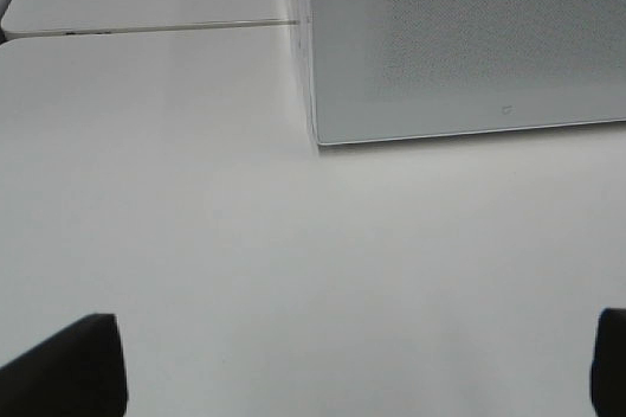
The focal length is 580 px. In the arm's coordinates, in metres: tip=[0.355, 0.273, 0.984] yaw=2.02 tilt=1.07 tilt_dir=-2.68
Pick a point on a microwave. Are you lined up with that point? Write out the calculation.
Microwave: at (428, 39)
Going straight down, the gripper lands: below the image
Gap right in the image ≈ 0.051 m
Gap up in the image ≈ 0.329 m
Image right, in the arm's axes = (cos(yaw), sin(yaw)) = (cos(2.02), sin(2.02)) = (-0.434, 0.901)
Image up, in the arm's axes = (-sin(yaw), cos(yaw)) = (-0.901, -0.434)
Move = gap right × image right + gap up × image up = 0.051 × (-0.434, 0.901) + 0.329 × (-0.901, -0.434) = (-0.319, -0.097) m
New position = tip + move = (0.355, 0.273) + (-0.319, -0.097) = (0.036, 0.176) m
Length of the move = √((-0.319)² + (-0.097)²) = 0.333 m
Lined up (within 0.02 m)? 0.333 ≥ 0.02, so no
